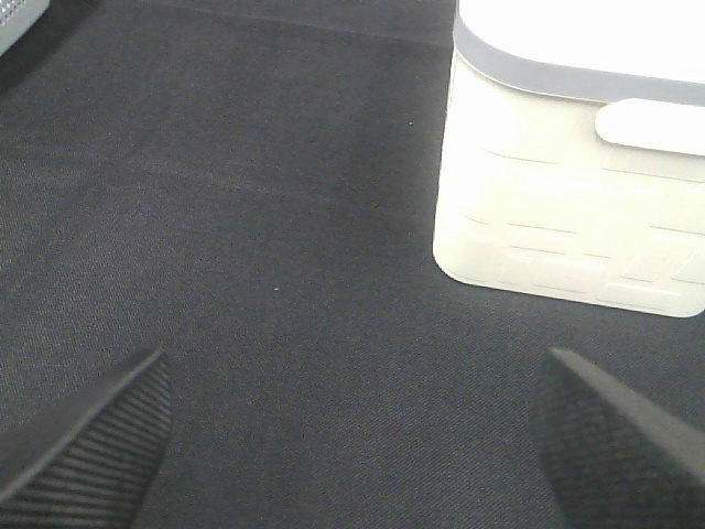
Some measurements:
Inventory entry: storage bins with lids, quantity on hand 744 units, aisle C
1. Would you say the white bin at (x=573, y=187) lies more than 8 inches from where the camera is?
Yes
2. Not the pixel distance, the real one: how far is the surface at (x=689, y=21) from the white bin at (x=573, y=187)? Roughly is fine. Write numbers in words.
Four inches
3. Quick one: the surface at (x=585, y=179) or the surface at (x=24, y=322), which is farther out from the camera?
The surface at (x=24, y=322)
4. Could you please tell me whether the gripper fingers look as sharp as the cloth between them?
No, the gripper fingers look blurrier than the cloth between them.
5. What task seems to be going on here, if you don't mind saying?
Possibly approaching a container; it's unclear
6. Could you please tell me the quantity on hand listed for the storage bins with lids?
The listed quantity on hand is 744 units.
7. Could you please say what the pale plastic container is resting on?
A dark cloth surface
